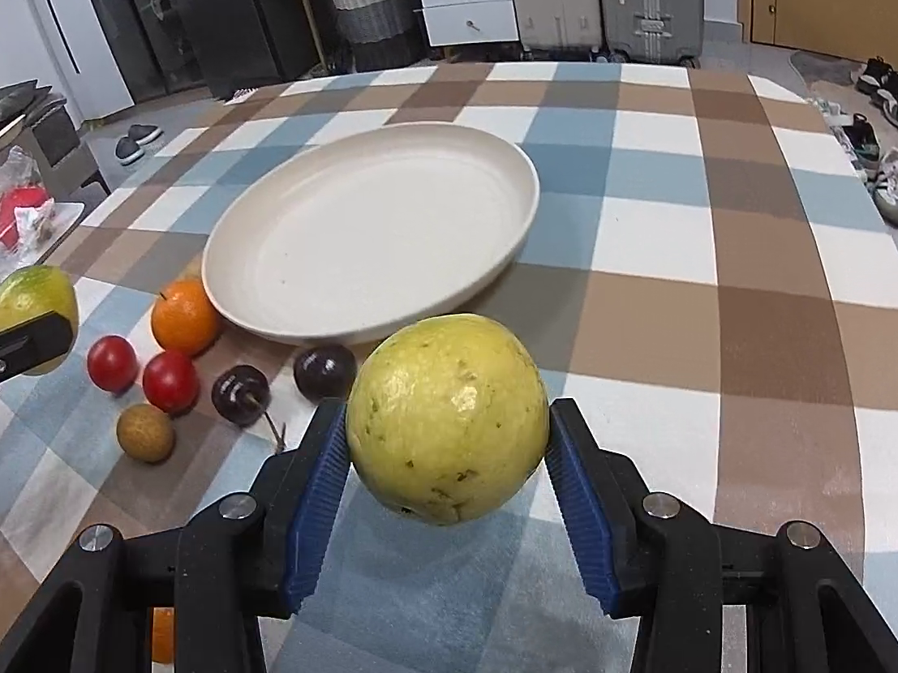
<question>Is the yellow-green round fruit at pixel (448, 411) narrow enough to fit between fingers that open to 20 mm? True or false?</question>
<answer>False</answer>
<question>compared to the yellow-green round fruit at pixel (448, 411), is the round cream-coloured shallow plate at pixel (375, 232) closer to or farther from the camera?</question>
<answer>Farther</answer>
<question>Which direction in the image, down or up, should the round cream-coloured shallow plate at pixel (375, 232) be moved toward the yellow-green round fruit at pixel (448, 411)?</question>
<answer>Down</answer>
